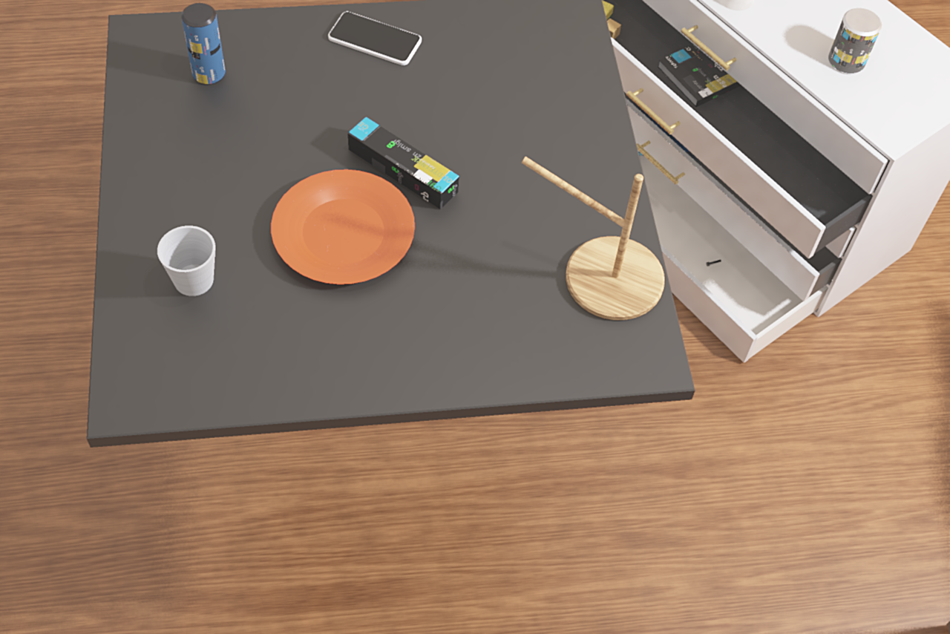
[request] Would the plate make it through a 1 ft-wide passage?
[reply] yes
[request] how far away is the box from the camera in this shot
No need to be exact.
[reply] 7 ft, roughly.
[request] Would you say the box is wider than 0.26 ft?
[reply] no
